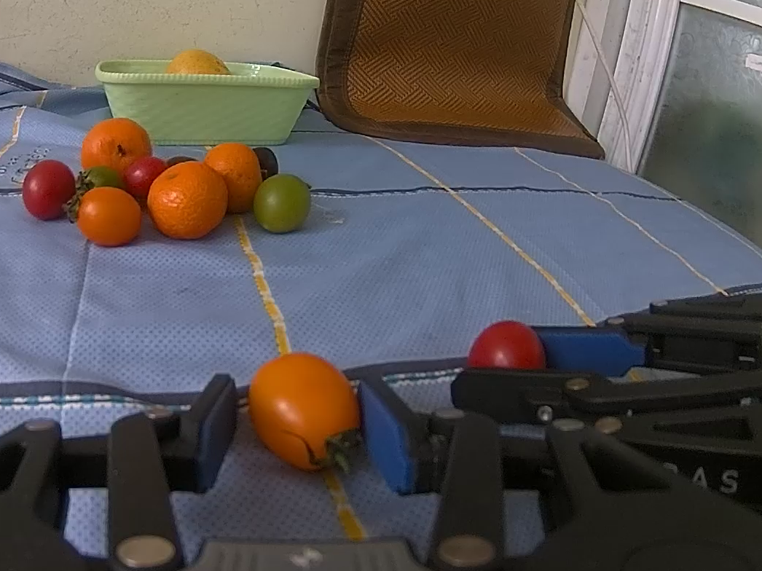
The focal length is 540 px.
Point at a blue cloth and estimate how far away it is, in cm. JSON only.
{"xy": [0, 315], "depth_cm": 18.0}
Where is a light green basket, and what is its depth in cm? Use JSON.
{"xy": [209, 104], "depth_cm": 37.3}
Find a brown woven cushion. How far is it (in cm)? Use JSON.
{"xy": [446, 17], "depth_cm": 57.0}
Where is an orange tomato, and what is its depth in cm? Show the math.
Location: (304, 410)
Edges: (263, 445), (337, 368)
Size in the image = sqrt((337 - 263)^2 + (445 - 368)^2) = 107 px
Actual size: about 2.9 cm
Distance = focal length * actual size / size in the image = 540 * 2.9 / 107 = 14.6 cm
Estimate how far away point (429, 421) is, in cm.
10.9
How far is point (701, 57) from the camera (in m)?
0.509
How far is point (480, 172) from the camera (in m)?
0.420
